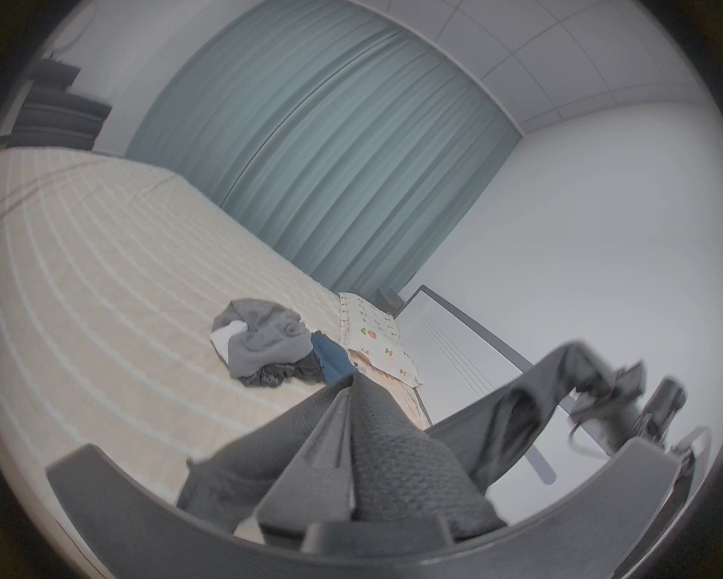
Input: Please tell me the depth of the point at (455, 318) as seen from the camera. (in inches) Leave out the unit.
Output: 37.7
Input: Give the depth of the point at (344, 256) relative to the camera. (in inches) Leave out the unit.
Output: 64.4
Input: From where this photo was taken, how far away is the point at (435, 386)? (in inches) Leave out the unit.
Output: 30.9
Input: how far away is the point at (375, 243) from the camera in this shot
(in inches) Leave out the unit.
Output: 64.9
Input: the depth at the point at (465, 375)? (in inches) Leave out the unit.
Output: 27.4
Input: How far is the point at (491, 192) from where the picture was taken? (in inches) Leave out the unit.
Output: 56.5
Input: Please report the distance between the lens and the point at (239, 376). (in inches) Leave out the unit.
Output: 13.6
